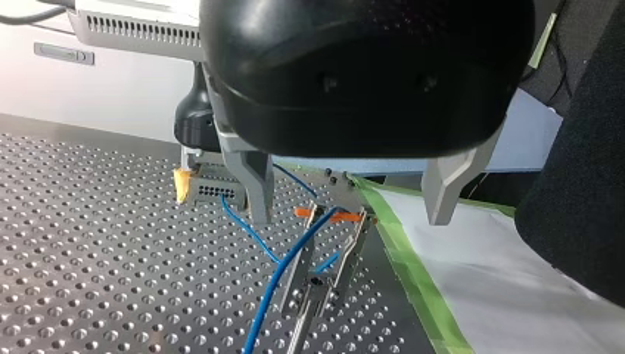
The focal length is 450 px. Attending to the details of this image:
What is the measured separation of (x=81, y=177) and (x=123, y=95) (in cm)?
60.4

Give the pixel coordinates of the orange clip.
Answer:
(345, 219)

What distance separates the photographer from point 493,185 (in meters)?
1.175

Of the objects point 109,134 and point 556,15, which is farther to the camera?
point 556,15

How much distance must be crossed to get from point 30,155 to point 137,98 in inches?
22.53

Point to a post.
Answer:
(317, 272)

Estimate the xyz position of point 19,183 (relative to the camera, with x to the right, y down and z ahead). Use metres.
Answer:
(-0.300, -0.007, 0.453)

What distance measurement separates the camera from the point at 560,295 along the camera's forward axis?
0.602m

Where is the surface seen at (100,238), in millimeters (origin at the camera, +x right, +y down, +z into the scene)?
(-195, 43, 406)

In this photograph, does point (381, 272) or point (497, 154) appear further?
point (497, 154)

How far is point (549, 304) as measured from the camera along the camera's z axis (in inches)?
22.17

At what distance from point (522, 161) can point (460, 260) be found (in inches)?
13.08

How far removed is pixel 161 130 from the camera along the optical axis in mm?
1090

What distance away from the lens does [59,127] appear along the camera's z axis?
0.587 metres

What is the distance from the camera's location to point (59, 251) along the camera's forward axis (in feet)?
1.228

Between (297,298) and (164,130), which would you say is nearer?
(297,298)

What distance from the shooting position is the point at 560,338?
0.491 meters

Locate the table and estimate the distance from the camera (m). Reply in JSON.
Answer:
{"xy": [89, 280], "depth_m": 0.353}

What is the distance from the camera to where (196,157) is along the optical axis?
1.131ft

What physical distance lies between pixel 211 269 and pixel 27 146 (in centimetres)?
29.2
